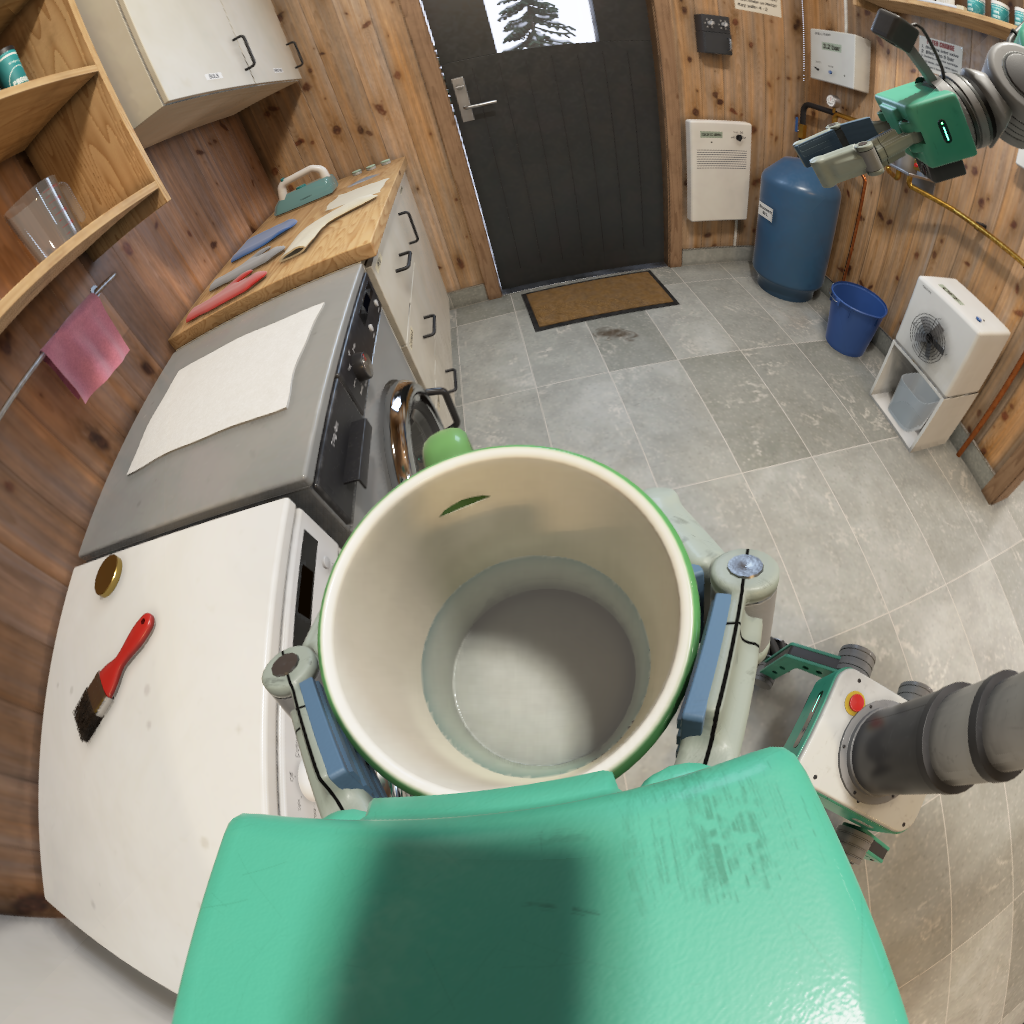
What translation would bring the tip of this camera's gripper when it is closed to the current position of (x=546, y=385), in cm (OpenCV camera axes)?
(13.8, -51.7, 157.7)

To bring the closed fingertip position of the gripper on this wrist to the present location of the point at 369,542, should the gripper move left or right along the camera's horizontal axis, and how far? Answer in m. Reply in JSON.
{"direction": "left", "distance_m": 0.033}

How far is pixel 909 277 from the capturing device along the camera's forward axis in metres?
1.137

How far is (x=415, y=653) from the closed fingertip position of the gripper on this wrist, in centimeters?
3.9

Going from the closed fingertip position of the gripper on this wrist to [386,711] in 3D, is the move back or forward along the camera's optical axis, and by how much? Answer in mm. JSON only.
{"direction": "back", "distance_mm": 32}

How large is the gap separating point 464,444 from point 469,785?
0.086m

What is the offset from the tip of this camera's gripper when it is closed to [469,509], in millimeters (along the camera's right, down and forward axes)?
(-10, -17, -7)

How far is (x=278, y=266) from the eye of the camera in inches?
34.69

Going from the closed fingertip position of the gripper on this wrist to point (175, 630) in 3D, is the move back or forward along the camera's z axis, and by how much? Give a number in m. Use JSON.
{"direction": "forward", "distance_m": 0.274}

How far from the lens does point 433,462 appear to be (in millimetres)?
119

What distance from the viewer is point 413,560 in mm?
119

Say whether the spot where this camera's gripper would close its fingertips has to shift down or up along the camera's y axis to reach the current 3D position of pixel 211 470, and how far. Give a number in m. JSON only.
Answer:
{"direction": "up", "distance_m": 0.076}

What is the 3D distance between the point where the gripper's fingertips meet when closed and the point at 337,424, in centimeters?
54.2

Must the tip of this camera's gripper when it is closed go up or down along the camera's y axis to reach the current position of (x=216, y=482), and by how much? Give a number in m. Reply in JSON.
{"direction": "up", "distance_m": 0.057}

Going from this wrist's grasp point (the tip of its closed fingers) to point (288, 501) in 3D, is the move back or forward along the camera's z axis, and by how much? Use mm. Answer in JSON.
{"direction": "forward", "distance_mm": 341}

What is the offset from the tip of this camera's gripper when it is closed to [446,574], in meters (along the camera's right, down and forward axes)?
(-0.019, 0.003, 0.008)

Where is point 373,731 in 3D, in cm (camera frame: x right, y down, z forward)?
(-2.8, 4.4, 7.9)

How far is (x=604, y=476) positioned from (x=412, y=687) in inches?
3.17

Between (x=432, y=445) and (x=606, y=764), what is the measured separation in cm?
9.3

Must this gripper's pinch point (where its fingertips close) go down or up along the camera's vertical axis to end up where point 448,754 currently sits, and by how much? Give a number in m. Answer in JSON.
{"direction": "down", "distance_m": 0.048}
